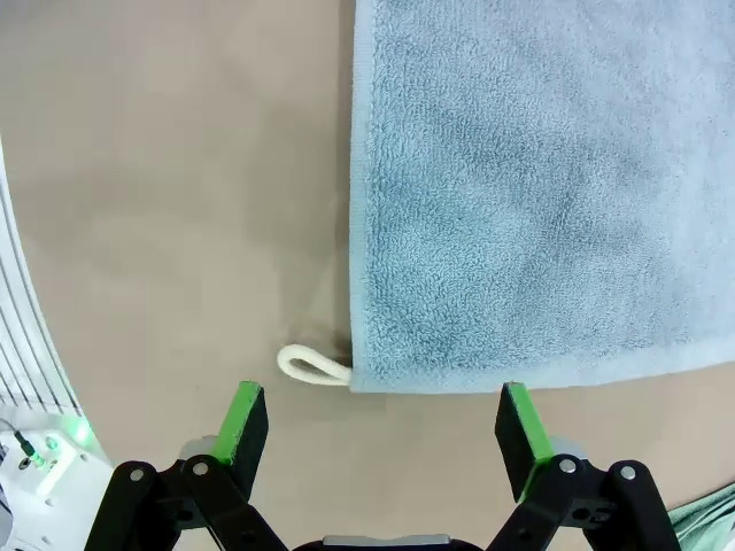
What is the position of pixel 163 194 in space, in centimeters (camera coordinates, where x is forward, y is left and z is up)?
(14.1, 7.7, 3.4)

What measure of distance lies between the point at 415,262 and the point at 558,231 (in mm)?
58

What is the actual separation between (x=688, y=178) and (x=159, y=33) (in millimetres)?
219

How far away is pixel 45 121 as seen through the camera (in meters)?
0.12

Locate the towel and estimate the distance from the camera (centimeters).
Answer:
(540,185), 14.2 centimeters

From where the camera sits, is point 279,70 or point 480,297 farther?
point 480,297

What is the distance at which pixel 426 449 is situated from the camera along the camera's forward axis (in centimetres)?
19.8

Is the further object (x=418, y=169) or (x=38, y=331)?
(x=38, y=331)

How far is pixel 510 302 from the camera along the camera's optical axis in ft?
0.53

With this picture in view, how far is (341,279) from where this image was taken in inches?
6.21

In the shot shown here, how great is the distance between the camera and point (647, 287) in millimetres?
162

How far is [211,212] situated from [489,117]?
105mm

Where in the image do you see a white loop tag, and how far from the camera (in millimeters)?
(312,367), 175 millimeters

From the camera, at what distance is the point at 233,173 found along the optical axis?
0.14 m

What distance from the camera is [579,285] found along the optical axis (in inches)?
6.31

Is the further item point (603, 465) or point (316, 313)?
point (603, 465)

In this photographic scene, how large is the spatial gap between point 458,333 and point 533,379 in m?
0.05

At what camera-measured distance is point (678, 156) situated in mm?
136

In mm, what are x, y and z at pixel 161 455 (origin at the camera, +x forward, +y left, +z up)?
(200, 116, -95)
